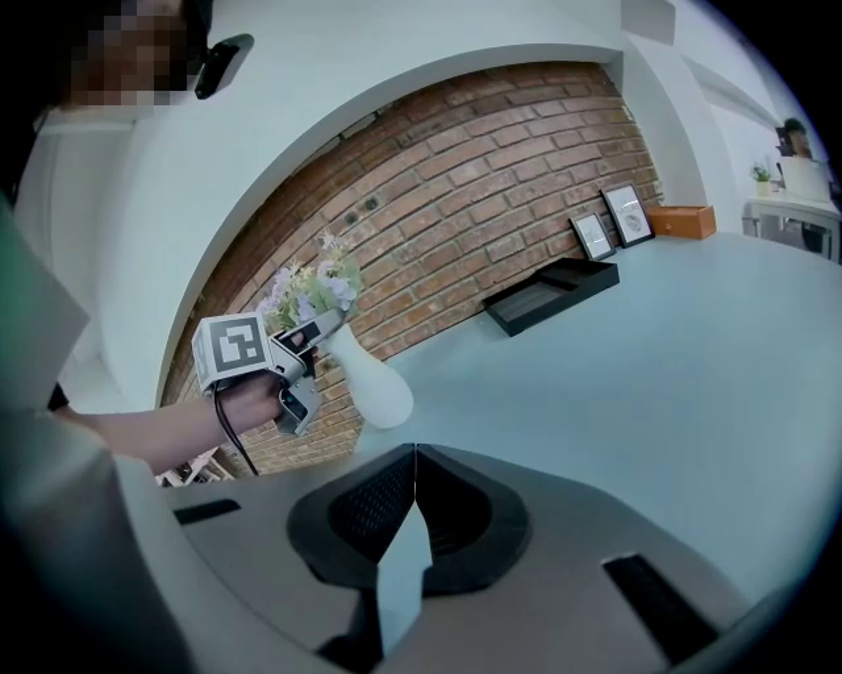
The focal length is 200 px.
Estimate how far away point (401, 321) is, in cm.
64.3
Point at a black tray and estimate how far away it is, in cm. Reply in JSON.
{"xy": [566, 282], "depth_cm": 41.7}
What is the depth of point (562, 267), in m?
0.497
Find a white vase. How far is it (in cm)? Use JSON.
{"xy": [382, 394], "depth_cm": 33.7}
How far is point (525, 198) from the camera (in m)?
0.462
